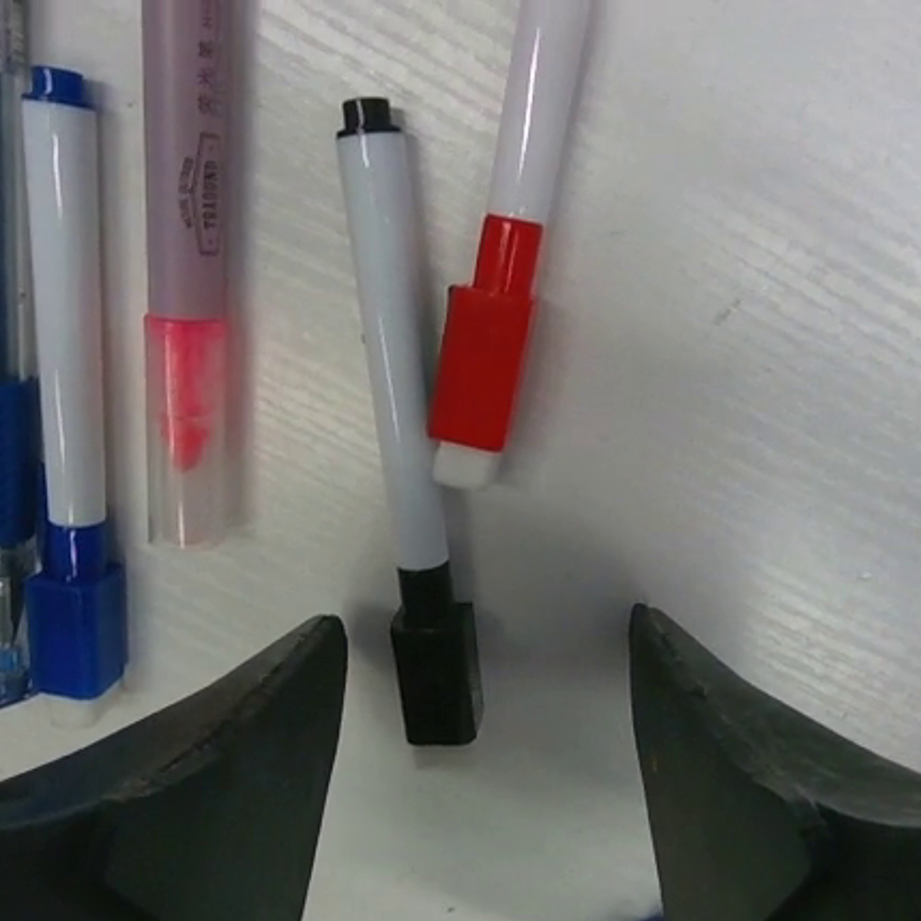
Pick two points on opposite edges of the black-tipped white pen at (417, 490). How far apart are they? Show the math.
Actual size ~ 10.3 cm
Edges: (374, 99), (445, 744)
Size in the image = sqrt((445 - 374)**2 + (744 - 99)**2) = 649 px
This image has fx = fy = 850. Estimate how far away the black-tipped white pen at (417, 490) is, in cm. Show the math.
Depth = focal length * actual size / size in the image = 850 * 10.3 / 649 = 13.5 cm
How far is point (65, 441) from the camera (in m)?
0.14
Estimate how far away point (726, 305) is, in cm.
12.8
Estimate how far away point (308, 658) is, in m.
0.12
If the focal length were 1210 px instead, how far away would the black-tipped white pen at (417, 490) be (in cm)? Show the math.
Depth = focal length * actual size / size in the image = 1210 * 10.3 / 649 = 19.2 cm
